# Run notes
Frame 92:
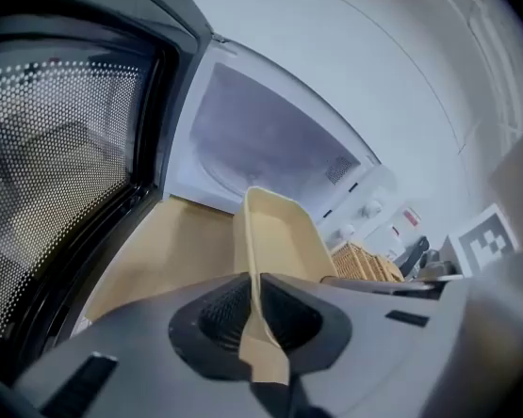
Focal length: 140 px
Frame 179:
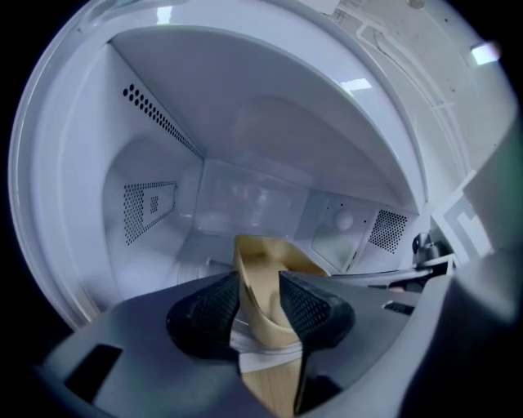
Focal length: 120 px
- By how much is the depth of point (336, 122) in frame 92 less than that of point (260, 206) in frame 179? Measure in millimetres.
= 134
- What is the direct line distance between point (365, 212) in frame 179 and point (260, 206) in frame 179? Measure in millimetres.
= 226
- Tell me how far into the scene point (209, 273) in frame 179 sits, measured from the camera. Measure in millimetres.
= 161
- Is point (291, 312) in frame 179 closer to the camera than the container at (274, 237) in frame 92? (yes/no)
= Yes.
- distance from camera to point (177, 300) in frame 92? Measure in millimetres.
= 59
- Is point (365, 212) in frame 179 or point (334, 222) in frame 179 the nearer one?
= point (365, 212) in frame 179
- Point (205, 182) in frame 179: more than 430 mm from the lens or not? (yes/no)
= No.
